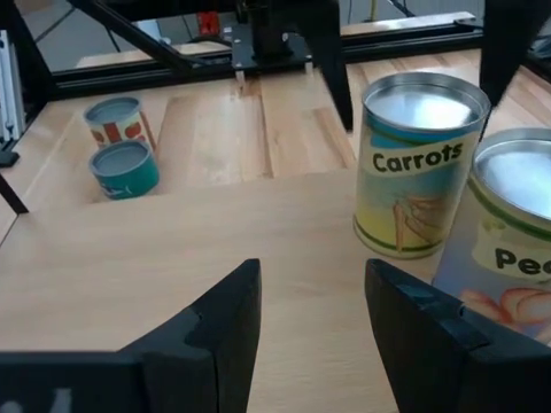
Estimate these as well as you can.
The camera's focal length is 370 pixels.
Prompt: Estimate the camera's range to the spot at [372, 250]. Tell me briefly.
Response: Relative to the camera, the spot at [372, 250] sits at a depth of 0.252 m.

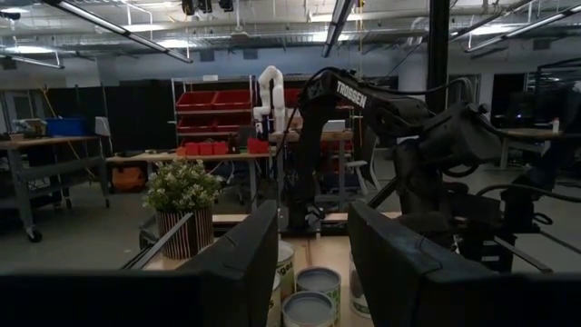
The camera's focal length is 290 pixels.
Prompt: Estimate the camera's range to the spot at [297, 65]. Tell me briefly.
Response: Relative to the camera, the spot at [297, 65] sits at a depth of 5.198 m.

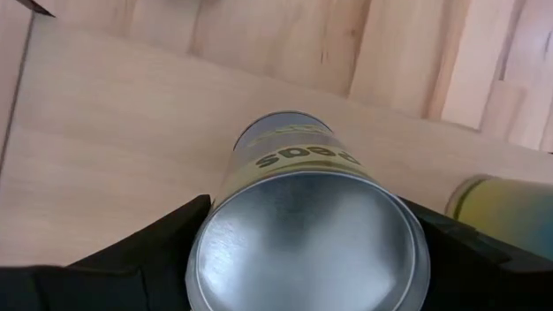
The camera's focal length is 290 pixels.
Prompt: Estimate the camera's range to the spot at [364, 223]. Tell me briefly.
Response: Relative to the camera, the spot at [364, 223] sits at a depth of 0.080 m.

